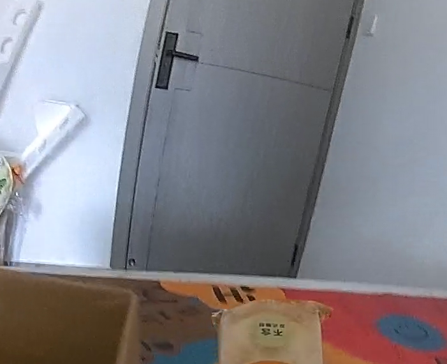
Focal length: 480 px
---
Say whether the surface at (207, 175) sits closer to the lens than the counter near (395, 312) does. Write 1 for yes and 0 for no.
0

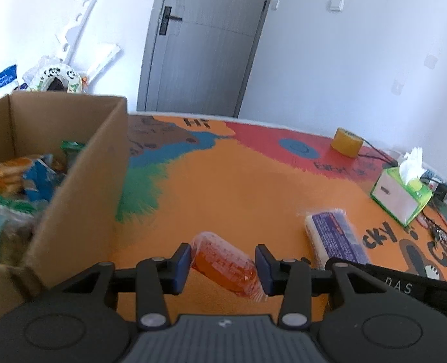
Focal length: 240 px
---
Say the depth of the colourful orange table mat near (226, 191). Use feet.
1

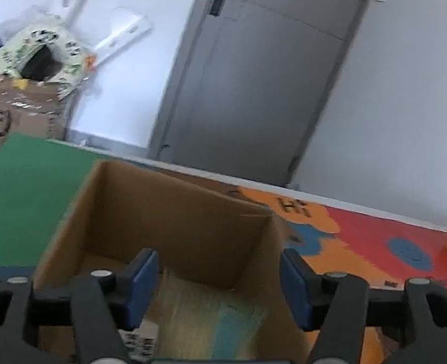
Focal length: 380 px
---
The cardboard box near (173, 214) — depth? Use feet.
1

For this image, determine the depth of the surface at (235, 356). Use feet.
1

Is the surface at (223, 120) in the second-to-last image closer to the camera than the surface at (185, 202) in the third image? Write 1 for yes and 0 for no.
0

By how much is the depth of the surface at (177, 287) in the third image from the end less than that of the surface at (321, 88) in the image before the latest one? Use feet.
2

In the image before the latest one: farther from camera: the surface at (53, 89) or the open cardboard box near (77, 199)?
surface at (53, 89)

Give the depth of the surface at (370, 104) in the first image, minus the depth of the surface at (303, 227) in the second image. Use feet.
5

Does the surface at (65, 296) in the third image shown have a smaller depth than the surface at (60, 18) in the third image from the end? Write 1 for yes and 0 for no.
1

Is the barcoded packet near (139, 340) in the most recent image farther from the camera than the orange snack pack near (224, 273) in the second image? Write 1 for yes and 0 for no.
1

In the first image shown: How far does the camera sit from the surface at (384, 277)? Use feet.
5

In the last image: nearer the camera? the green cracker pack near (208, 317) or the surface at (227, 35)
green cracker pack near (208, 317)

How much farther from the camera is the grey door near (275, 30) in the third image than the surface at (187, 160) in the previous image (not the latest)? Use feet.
5

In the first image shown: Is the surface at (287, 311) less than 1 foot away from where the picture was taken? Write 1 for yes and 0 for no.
1

